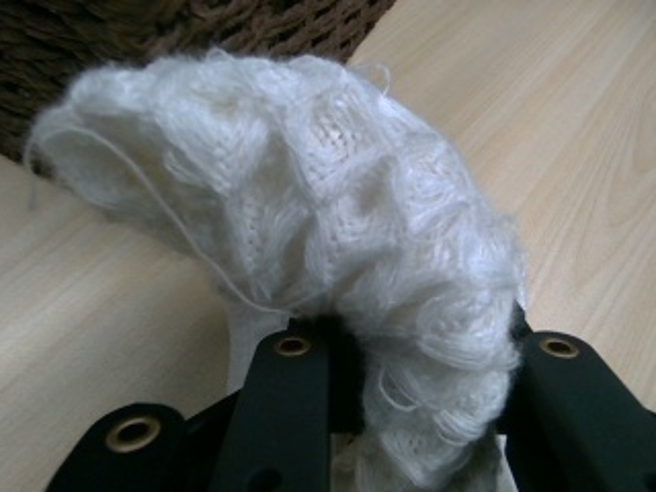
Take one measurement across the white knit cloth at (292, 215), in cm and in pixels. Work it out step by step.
Real size ≈ 8.2 cm
Endpoints: (155, 62), (497, 442)
Size in the image = √((497 - 155)² + (442 - 62)²) = 511 px
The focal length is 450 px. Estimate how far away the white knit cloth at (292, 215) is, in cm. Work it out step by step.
Distance = focal length · real size / size in the image = 450 · 8.2 / 511 = 7.2 cm
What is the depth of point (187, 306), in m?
0.144
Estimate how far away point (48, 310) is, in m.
0.134
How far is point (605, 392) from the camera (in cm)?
6.2
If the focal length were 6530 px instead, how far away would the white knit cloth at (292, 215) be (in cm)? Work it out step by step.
Distance = focal length · real size / size in the image = 6530 · 8.2 / 511 = 104.8 cm
